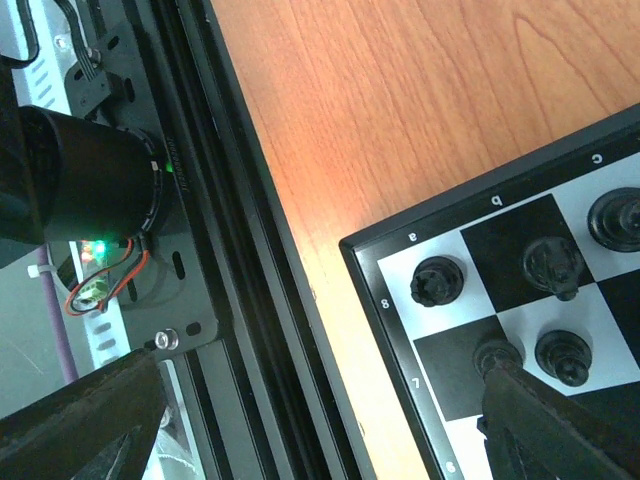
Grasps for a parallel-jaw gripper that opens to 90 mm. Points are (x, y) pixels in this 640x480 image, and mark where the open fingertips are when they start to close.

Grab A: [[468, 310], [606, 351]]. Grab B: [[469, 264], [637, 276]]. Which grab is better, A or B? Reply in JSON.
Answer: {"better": "B", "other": "slips"}

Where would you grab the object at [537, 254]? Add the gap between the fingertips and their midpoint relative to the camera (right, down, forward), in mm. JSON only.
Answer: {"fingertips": [[492, 265], [607, 266]], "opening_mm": 32, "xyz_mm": [71, 8, 122]}

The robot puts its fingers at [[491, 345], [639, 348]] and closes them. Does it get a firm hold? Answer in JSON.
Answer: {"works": true}

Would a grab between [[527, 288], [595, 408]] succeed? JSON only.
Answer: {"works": false, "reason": "blocked"}

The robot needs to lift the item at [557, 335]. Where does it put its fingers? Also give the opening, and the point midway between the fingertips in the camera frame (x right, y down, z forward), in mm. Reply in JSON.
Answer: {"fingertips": [[504, 369], [621, 333]], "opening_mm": 35, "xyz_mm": [75, 36, 122]}

